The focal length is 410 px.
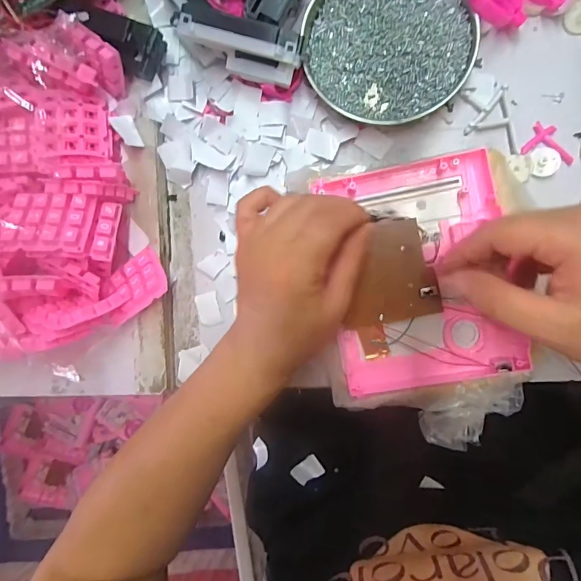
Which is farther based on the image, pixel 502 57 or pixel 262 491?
pixel 262 491

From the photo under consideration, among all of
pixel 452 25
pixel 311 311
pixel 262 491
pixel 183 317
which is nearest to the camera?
pixel 311 311

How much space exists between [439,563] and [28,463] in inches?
49.78

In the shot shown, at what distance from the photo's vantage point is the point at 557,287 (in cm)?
19.6

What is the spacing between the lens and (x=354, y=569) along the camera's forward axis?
0.24 m

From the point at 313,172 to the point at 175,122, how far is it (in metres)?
0.14

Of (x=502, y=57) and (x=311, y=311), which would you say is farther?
(x=502, y=57)

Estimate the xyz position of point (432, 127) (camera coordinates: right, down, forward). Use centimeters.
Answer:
(12.1, -13.8, 32.3)

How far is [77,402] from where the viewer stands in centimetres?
109.2

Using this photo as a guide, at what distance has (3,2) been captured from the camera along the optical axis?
32.5cm

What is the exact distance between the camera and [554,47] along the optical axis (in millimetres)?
296

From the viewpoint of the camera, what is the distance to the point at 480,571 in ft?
0.73

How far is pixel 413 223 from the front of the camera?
0.30m

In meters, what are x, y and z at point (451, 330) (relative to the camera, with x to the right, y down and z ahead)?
(0.124, 0.029, 0.306)

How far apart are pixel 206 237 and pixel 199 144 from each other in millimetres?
82

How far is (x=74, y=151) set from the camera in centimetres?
32.8

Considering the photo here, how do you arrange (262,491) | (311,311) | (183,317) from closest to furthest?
(311,311)
(183,317)
(262,491)

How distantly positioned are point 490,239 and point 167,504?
0.27 m

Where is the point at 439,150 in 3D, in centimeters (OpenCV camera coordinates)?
(12.7, -11.9, 32.4)

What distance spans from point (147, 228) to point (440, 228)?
0.25 meters

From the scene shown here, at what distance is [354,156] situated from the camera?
335 mm

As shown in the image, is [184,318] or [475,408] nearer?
[475,408]

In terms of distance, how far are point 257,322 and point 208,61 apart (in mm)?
235
